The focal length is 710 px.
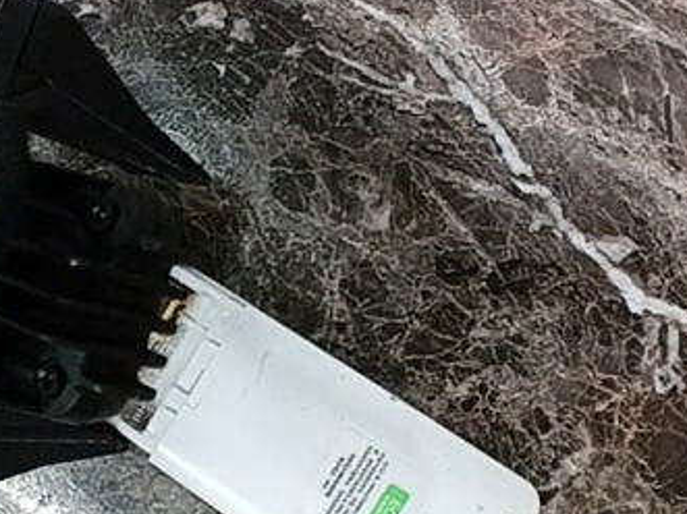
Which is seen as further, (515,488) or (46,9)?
(515,488)

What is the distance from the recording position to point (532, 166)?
0.720 ft

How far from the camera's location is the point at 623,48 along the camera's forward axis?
225 mm

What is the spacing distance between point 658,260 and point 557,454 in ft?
0.22

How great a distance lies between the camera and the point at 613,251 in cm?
21.3

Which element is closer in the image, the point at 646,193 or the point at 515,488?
the point at 515,488

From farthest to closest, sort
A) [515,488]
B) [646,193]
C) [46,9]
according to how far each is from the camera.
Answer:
[646,193] > [515,488] > [46,9]

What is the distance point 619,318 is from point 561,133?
0.06 meters

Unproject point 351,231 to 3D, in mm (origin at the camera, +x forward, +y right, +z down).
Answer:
(219, 3, -8)

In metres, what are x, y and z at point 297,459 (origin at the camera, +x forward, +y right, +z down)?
(0.190, -0.012, 0.055)

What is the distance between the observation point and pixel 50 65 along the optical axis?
6.00 inches

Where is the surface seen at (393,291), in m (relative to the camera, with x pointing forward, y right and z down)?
(0.215, 0.015, 0.010)

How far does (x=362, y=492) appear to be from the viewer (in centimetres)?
18.7

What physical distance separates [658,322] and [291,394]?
11.5cm

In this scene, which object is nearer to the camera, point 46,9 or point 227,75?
point 46,9

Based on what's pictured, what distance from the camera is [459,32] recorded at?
0.23 m

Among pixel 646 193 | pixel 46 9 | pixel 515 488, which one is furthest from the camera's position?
pixel 646 193

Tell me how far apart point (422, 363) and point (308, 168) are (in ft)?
0.23

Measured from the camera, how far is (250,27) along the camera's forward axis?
23.5 centimetres

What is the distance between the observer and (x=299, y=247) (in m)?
0.22

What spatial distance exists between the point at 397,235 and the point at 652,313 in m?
0.08

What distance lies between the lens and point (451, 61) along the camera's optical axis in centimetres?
22.8

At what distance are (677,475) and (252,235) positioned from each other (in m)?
0.15
